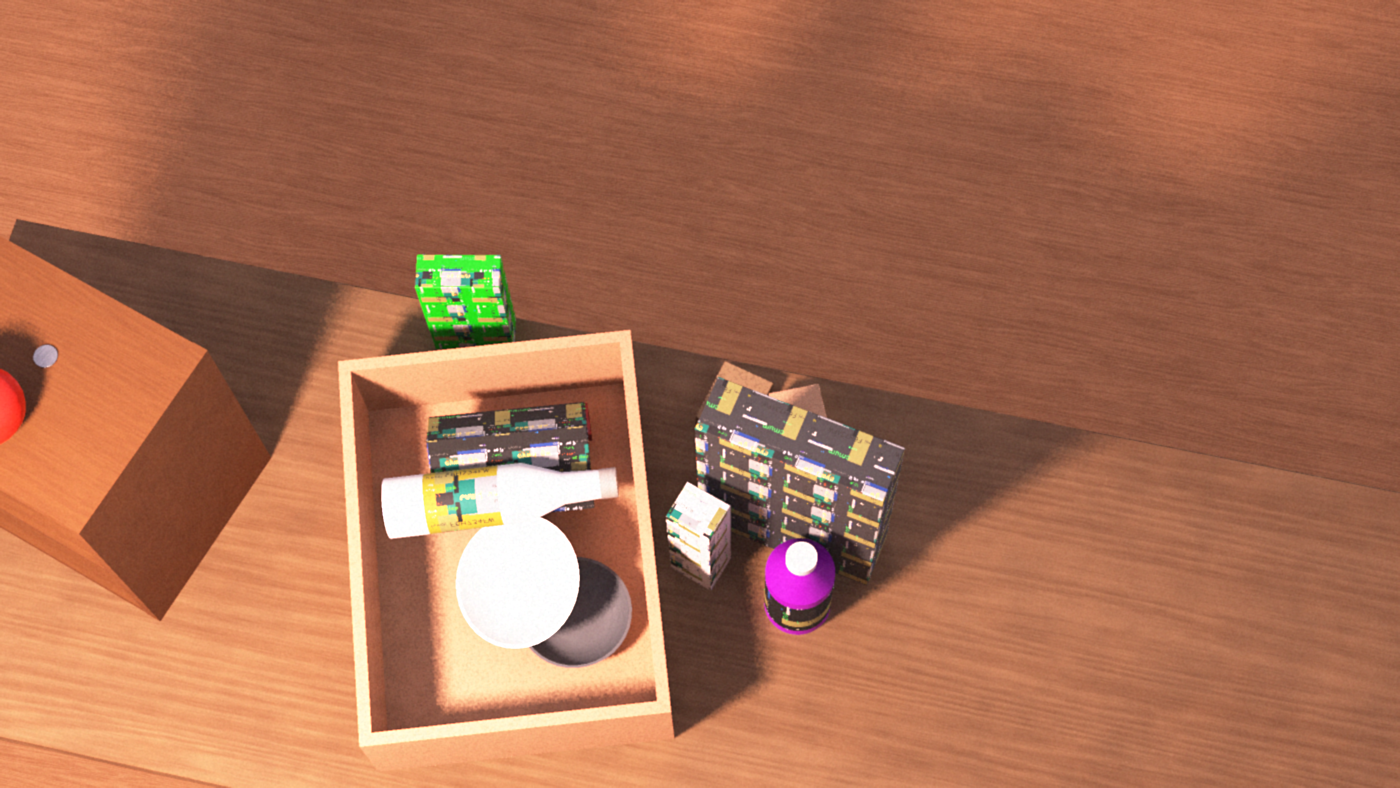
How far does the camera sit from the box at (465, 300), in metres? Leave out the unit.
Answer:
2.28
How far does the point at (0, 526) lie from the point of view of this shot, in metres? Leave out the unit.
Answer:
2.33
Tell me if the point at (409, 285) is farther away than the bowl at (517, 582).
Answer:
yes
Let me know the depth of the point at (411, 557). Give it in metres. Leave out the unit.
Answer:
2.32
For this image, determine the depth of the point at (1235, 722). Give it in metres. Leave out the unit.
Answer:
2.25
